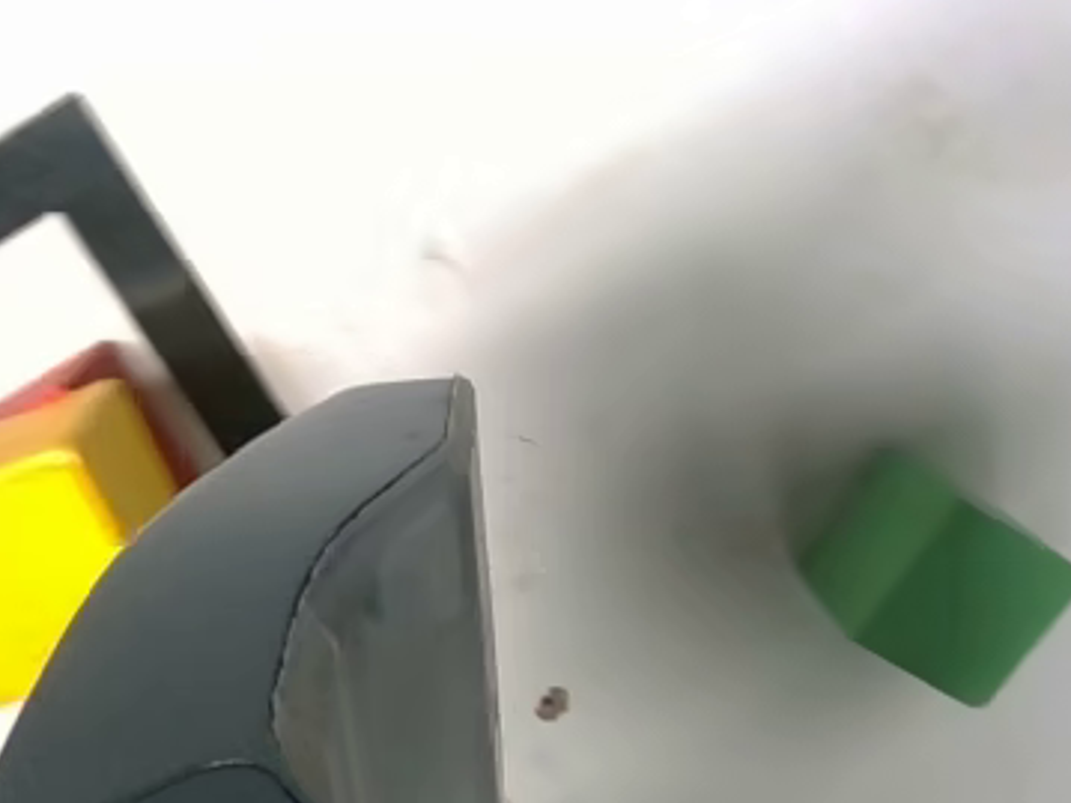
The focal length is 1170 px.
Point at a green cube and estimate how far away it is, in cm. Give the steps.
Pixel: (926, 574)
Edges: (835, 516), (1031, 647)
Size in the image = sqrt((1031 - 835)^2 + (647 - 516)^2) = 236 px
Real size ≈ 5.3 cm
Distance = focal length * real size / size in the image = 1170 * 5.3 / 236 = 26.3 cm
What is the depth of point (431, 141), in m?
0.252
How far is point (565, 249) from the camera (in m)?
0.263
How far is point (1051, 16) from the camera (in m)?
0.252
